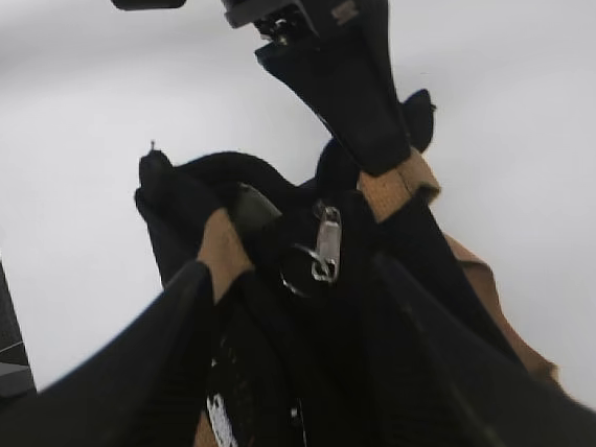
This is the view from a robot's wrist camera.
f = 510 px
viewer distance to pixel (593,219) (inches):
14.7
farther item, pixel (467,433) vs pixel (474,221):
pixel (474,221)
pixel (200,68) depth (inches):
16.6
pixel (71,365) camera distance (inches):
13.4
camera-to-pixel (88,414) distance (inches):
2.6
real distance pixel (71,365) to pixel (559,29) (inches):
18.1
